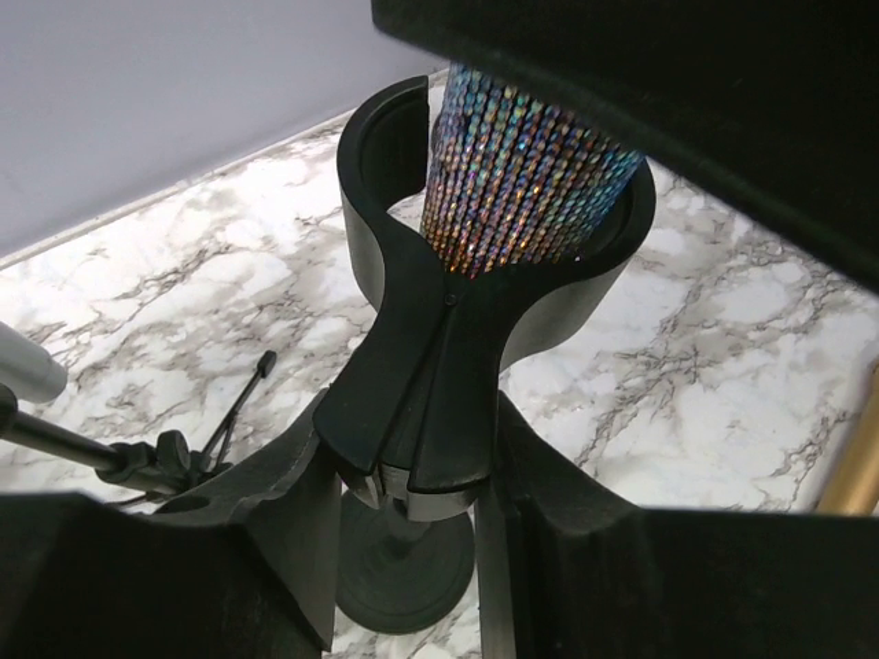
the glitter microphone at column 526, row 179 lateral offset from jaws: right 0.8 inches
